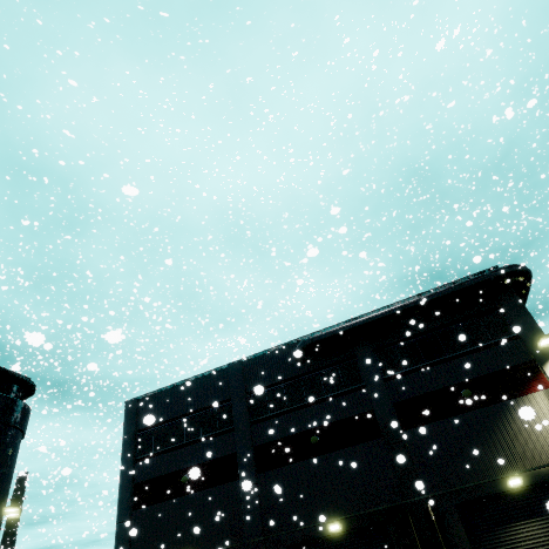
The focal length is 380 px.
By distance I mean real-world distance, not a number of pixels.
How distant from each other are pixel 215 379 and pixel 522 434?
1696cm

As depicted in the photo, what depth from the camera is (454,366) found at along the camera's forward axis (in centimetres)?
1844

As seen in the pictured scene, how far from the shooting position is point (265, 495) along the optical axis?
18.3 metres

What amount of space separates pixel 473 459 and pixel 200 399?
15657 millimetres

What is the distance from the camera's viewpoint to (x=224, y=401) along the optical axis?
2252 centimetres

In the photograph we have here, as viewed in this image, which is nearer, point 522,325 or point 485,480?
point 485,480

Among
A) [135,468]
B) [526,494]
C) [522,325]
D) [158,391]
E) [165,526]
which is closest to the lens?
[526,494]

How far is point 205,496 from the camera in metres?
19.4

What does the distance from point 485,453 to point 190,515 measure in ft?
50.2

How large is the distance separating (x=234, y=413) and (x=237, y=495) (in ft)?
14.6

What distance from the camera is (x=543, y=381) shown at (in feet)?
54.1

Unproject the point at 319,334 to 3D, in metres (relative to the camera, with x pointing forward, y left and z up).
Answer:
(21.17, -2.64, -3.74)

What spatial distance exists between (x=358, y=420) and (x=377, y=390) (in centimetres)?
188

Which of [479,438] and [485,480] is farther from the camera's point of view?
[479,438]

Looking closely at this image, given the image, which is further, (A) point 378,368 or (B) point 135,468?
(B) point 135,468

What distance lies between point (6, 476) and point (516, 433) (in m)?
19.7

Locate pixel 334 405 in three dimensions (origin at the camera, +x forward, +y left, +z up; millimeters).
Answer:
(19683, -3337, -7375)

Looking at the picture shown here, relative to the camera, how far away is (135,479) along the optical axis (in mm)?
21751

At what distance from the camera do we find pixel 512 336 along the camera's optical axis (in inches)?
718

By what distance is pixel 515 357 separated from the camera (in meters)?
17.6

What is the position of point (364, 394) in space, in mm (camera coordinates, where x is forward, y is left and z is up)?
(19391, -4865, -6695)

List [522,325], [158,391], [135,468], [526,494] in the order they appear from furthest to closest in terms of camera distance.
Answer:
[158,391] → [135,468] → [522,325] → [526,494]

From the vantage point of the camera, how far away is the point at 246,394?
72.8 ft
